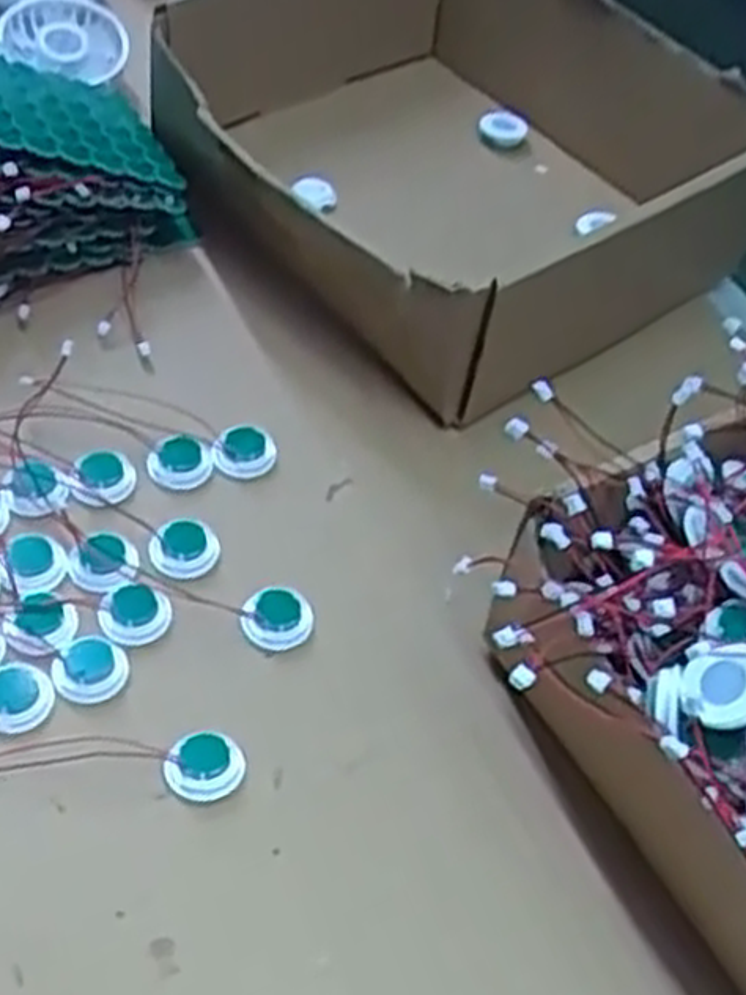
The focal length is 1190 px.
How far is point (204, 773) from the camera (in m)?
0.35
